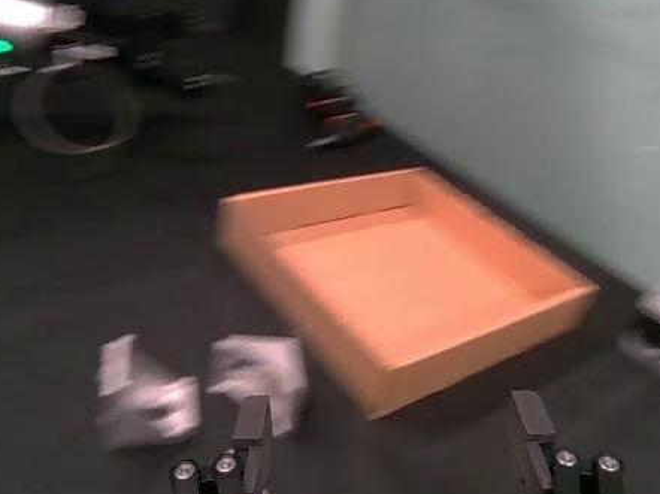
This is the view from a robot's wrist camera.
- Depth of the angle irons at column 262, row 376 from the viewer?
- Around 13.3 inches.
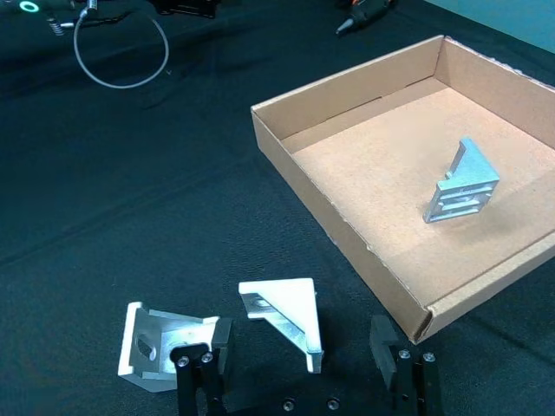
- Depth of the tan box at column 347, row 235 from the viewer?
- Around 7.9 inches.
